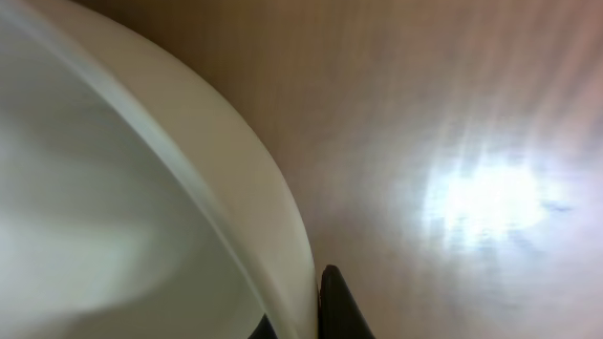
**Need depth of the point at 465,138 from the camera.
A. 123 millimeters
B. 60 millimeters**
A. 123 millimeters

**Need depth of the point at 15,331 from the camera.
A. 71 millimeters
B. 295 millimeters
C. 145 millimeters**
C. 145 millimeters

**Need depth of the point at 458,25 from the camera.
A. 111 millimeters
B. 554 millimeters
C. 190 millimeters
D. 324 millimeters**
A. 111 millimeters

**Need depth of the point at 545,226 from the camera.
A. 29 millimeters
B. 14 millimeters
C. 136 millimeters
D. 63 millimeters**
C. 136 millimeters

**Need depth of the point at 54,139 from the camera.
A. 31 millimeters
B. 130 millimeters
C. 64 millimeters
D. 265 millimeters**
B. 130 millimeters

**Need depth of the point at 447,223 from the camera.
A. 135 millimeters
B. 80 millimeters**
A. 135 millimeters

